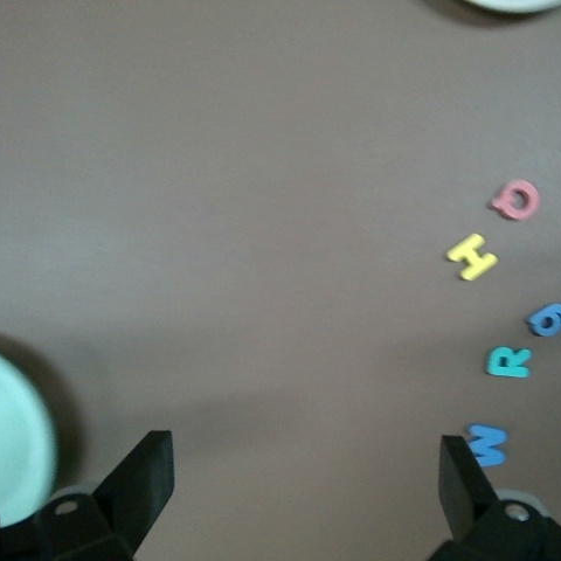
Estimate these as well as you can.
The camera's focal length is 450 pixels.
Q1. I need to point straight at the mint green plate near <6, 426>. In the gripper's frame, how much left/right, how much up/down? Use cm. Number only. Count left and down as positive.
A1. (28, 8)

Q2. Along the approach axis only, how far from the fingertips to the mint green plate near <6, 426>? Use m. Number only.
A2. 0.22

